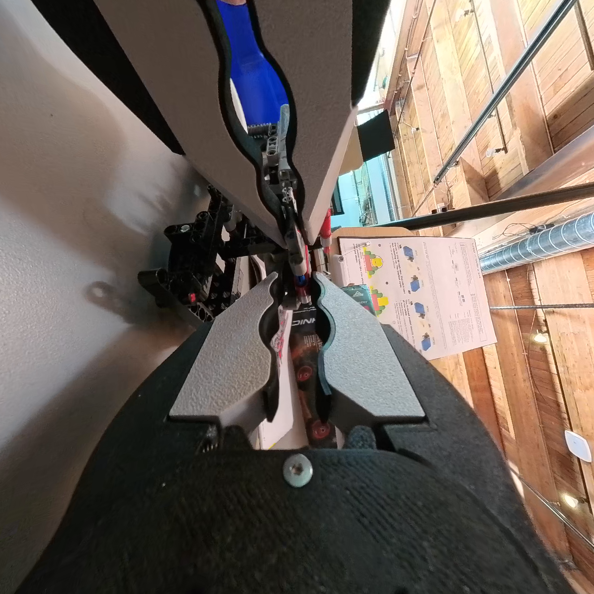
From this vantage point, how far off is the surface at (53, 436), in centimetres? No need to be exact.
7

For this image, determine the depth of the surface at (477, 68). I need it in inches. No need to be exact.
151

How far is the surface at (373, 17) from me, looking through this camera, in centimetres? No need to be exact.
6

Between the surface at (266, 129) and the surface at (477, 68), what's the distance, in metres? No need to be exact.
5.71

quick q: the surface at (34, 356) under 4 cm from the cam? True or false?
false

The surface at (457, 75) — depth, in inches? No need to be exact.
167

